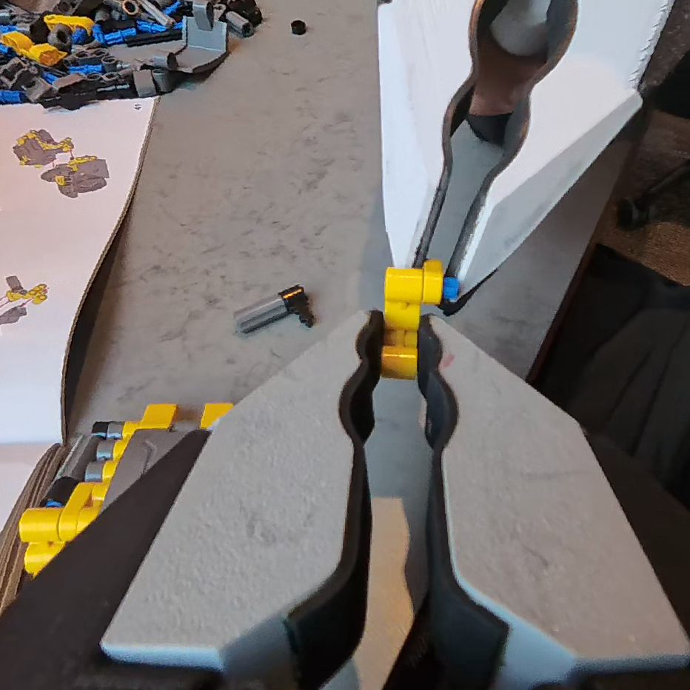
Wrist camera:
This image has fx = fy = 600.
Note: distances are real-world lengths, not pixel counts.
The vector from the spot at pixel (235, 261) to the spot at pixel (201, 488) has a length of 15 centimetres.
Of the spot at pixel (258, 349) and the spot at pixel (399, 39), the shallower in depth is the spot at pixel (399, 39).
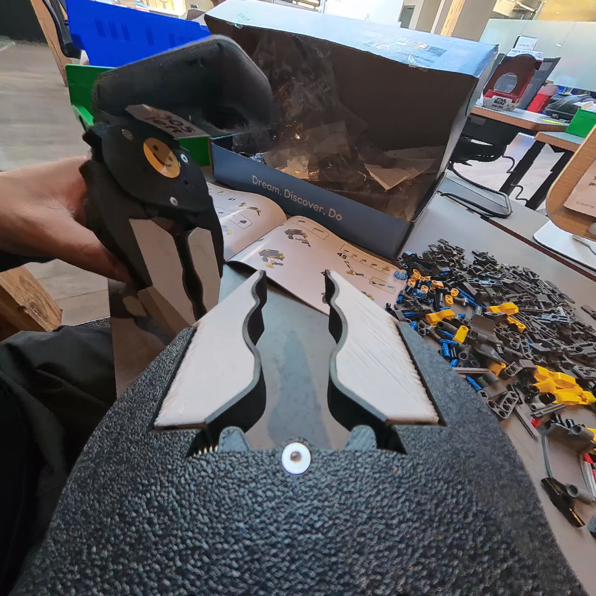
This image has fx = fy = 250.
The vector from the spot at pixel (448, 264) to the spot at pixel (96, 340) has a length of 44 centimetres.
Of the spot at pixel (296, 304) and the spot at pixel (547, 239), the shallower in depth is the spot at pixel (296, 304).
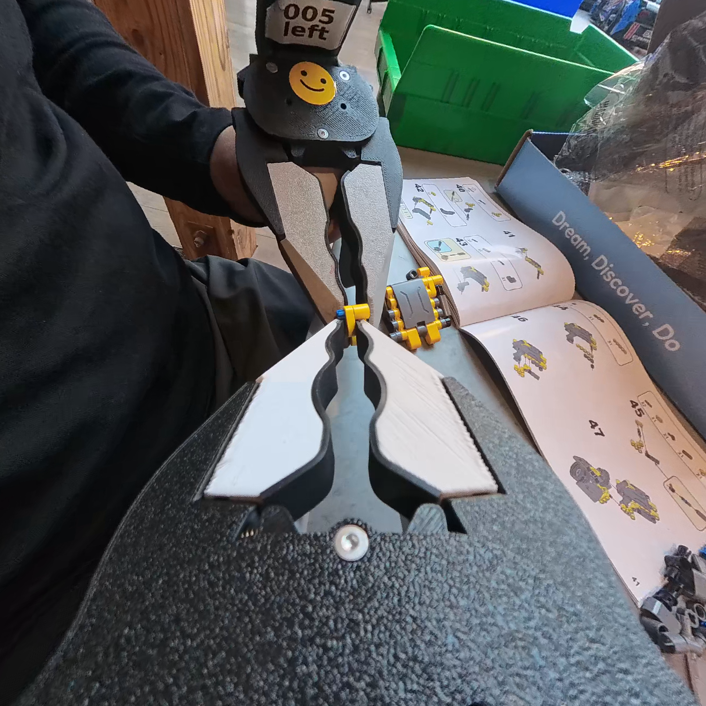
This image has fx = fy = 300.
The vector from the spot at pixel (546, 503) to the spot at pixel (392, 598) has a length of 4 centimetres.
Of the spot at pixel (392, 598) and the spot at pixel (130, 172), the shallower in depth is the spot at pixel (392, 598).
